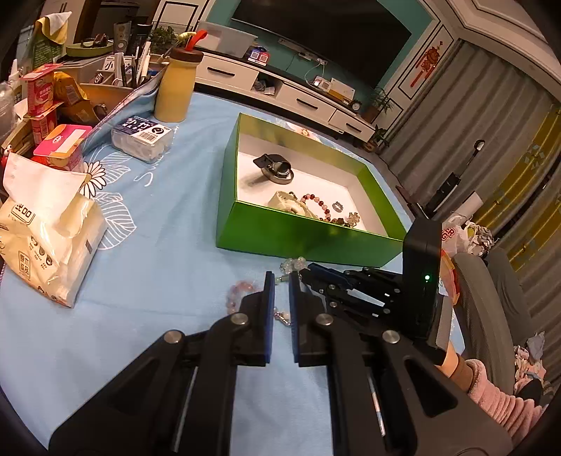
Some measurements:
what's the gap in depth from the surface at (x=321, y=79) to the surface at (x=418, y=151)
Approx. 0.33 m.
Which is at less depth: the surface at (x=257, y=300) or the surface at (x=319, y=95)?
The surface at (x=257, y=300).
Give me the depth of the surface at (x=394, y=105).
Approx. 2.16 m.
